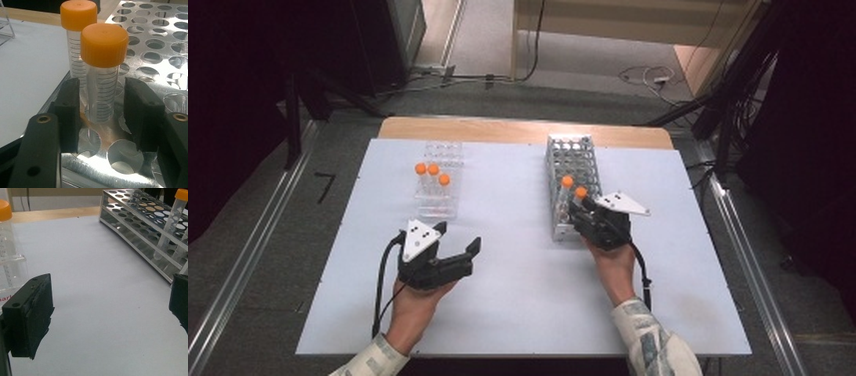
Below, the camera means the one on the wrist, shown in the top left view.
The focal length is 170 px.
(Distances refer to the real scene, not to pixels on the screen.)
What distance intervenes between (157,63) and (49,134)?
0.381ft

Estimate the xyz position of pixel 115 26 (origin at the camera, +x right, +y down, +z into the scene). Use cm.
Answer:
(0.9, -2.7, 6.8)

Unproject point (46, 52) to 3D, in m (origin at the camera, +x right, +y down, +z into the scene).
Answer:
(-0.083, -0.074, 0.297)

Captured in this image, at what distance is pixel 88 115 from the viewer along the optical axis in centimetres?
10.1

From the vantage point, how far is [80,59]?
0.099 meters

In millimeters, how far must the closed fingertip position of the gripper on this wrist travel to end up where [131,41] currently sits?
87

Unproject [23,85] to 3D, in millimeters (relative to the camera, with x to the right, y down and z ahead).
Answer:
(-101, -12, 239)

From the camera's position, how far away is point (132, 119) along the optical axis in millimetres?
85

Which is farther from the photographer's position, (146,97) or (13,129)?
(13,129)

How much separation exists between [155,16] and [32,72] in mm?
187

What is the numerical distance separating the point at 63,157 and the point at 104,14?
218.1 cm

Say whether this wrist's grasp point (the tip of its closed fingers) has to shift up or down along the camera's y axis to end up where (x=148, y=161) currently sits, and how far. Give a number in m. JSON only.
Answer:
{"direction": "down", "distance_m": 0.027}

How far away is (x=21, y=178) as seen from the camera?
0.044m

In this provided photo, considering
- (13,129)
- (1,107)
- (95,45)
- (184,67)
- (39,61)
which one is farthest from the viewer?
(39,61)

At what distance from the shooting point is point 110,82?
0.076 meters

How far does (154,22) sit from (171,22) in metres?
0.019

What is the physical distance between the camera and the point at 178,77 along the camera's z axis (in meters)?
0.131

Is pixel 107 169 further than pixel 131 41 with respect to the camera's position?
No

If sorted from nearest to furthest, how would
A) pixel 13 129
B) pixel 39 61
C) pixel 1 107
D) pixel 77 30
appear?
pixel 77 30 < pixel 13 129 < pixel 1 107 < pixel 39 61

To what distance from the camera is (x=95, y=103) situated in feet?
0.279

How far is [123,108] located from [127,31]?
0.117m

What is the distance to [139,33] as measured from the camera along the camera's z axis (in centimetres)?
18.0

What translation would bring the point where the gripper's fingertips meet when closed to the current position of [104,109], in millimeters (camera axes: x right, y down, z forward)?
(0, 2, -22)

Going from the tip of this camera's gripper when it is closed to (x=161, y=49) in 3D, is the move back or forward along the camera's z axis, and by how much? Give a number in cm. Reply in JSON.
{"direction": "forward", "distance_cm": 4.5}

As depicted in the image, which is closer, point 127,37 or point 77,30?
point 127,37

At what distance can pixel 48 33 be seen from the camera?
0.342 m
